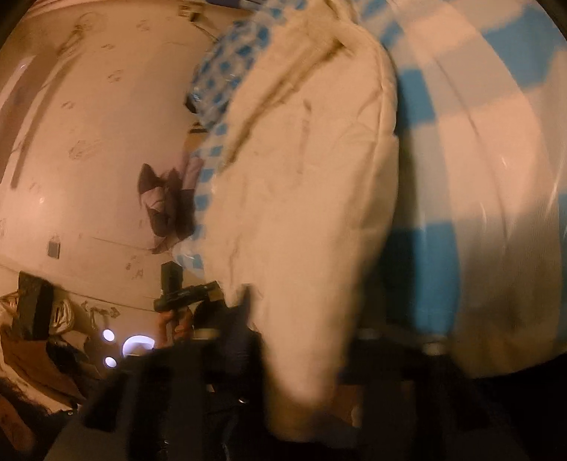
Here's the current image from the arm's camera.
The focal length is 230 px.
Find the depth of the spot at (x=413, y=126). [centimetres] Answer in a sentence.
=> In camera coordinates, the spot at (x=413, y=126) has a depth of 10.7 cm.
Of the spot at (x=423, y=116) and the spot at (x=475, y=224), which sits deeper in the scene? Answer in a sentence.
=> Ranking the spot at (x=423, y=116) and the spot at (x=475, y=224) by depth, the farther comes out as the spot at (x=423, y=116).
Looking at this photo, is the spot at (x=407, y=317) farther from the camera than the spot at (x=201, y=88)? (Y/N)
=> N
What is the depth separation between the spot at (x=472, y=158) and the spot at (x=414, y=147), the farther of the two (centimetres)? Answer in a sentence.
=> The depth gap between the spot at (x=472, y=158) and the farther spot at (x=414, y=147) is 3.1 cm.
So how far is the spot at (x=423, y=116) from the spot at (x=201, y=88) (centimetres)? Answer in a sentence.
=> The distance of the spot at (x=423, y=116) from the spot at (x=201, y=88) is about 105.1 cm.
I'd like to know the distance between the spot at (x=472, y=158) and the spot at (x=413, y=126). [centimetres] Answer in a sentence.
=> A string stretched from the spot at (x=472, y=158) to the spot at (x=413, y=126) would measure 4.3 cm.
